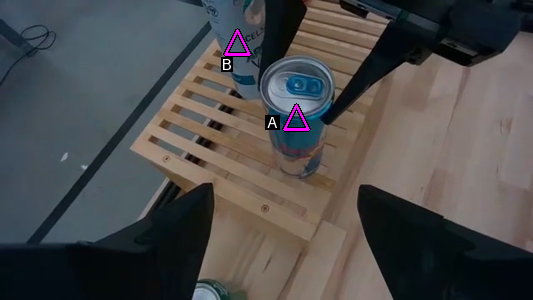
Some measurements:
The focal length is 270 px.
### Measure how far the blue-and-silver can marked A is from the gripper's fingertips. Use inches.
3.3 inches

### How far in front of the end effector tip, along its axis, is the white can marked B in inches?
7.6 inches

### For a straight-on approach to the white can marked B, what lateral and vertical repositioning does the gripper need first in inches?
Left: 1.6 inches, up: 2.7 inches

